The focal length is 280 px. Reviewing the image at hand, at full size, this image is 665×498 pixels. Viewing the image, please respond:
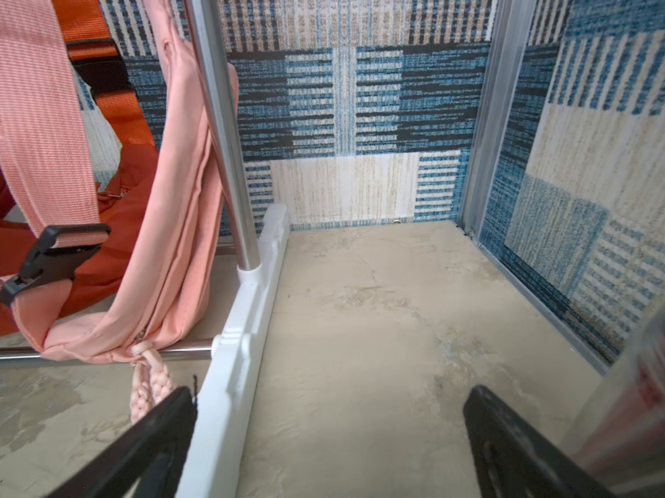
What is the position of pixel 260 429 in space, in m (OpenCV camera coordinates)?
(-0.057, 0.132, 0.221)

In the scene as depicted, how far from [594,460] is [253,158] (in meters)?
0.481

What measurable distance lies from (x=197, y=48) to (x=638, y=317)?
44.6 cm

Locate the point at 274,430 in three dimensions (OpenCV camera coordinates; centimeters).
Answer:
(-4.6, 13.2, 22.0)

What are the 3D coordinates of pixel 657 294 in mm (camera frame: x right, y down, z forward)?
(294, 38, 255)

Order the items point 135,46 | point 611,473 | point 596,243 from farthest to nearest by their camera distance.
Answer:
point 135,46
point 596,243
point 611,473

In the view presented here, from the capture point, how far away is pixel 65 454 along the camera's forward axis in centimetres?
20.6

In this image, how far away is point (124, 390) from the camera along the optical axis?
0.809 feet

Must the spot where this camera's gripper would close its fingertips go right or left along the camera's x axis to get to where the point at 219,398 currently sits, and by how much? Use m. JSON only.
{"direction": "left", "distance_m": 0.079}

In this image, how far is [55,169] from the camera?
0.180 meters

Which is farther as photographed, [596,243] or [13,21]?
[596,243]

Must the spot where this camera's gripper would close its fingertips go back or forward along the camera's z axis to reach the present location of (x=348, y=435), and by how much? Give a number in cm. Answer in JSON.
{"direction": "forward", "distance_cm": 12.2}

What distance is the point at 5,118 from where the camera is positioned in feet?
0.533

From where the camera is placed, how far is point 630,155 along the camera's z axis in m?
0.266

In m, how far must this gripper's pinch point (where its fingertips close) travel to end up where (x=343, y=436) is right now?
0.148

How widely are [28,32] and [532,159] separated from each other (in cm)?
50.9

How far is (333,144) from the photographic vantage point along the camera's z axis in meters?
0.465

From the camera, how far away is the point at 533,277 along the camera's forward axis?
0.408 meters

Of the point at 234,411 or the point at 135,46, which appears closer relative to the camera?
the point at 234,411

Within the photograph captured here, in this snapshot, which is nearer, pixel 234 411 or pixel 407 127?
pixel 234 411

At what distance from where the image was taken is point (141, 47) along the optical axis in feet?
1.270

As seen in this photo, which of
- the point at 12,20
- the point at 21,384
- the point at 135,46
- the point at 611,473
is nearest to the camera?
the point at 611,473

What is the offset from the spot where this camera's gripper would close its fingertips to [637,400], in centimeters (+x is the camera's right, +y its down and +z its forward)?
(10.3, -0.2, 0.0)

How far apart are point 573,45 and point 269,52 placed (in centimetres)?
37.5

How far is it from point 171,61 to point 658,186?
41.9 centimetres

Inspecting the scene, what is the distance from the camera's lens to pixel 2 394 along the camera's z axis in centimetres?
24.5

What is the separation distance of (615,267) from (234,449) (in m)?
0.387
